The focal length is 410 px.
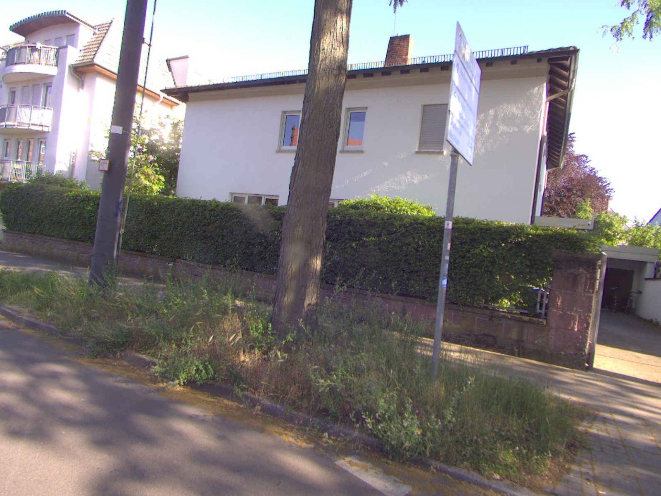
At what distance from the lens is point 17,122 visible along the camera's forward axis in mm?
21461

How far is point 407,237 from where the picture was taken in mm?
7806

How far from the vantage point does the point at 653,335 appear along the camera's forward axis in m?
11.8

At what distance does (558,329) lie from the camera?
6.37 m

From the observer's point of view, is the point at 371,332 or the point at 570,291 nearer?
the point at 570,291

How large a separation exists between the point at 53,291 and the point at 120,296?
1620mm

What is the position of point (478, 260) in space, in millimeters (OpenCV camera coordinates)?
(2551, 204, 6929)

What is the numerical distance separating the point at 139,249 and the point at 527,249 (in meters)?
9.72

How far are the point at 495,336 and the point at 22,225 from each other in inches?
599

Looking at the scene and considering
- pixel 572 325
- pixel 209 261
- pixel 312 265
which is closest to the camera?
pixel 312 265

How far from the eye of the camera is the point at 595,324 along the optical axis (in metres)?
6.48

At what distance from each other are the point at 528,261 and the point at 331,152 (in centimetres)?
389

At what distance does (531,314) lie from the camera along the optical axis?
6.72m

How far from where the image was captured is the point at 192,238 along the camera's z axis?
10.2m

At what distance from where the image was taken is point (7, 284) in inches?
295

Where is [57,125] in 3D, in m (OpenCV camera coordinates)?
(-13.65, -5.91, 21.01)

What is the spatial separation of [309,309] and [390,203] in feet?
22.9

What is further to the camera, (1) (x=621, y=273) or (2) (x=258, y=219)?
(1) (x=621, y=273)

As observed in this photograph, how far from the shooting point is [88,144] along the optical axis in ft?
68.8

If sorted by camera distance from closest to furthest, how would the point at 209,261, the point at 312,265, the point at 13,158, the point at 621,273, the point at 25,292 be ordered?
the point at 312,265 → the point at 25,292 → the point at 209,261 → the point at 621,273 → the point at 13,158

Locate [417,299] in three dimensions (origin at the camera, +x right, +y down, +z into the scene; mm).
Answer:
(1636, 919, 7585)

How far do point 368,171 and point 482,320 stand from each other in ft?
25.3
